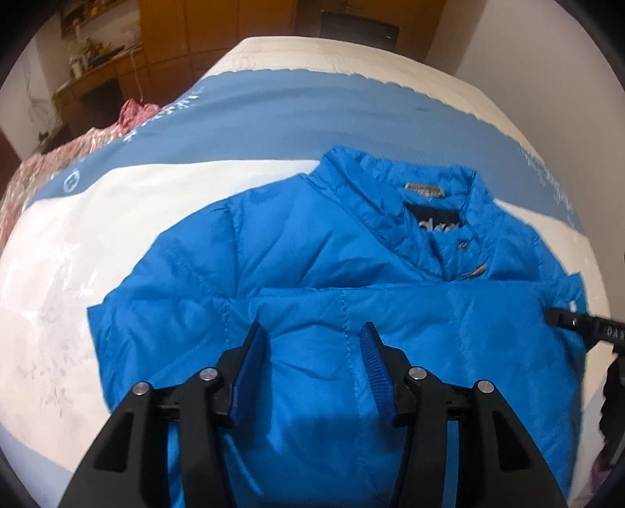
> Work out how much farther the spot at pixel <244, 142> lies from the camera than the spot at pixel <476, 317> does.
8.7 cm
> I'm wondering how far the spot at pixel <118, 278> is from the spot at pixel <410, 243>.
23.1 cm
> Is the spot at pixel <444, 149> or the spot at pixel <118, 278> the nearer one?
The spot at pixel <118, 278>
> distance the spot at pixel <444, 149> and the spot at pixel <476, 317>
25.7 cm
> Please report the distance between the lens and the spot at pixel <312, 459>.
8.7 cm
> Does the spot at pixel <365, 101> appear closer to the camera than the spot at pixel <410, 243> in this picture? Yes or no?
No
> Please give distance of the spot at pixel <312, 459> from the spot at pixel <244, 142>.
26.9 cm
